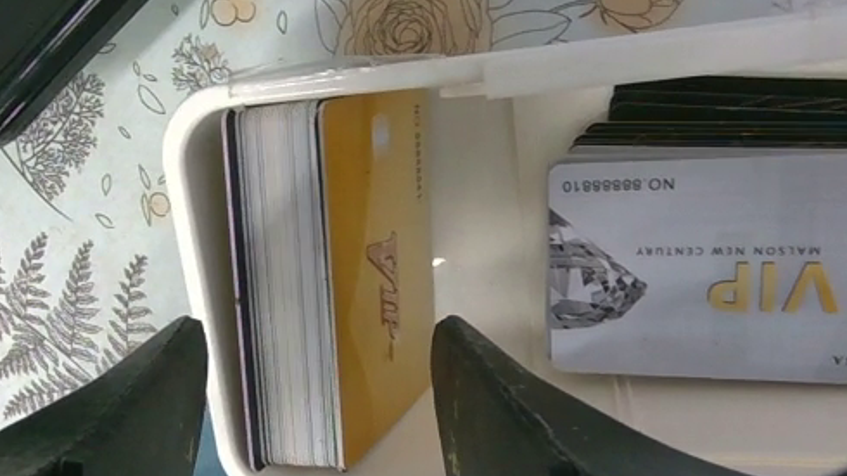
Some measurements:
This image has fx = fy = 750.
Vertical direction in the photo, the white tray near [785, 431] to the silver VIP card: up.
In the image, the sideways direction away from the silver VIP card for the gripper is left.
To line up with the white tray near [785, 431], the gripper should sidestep right.
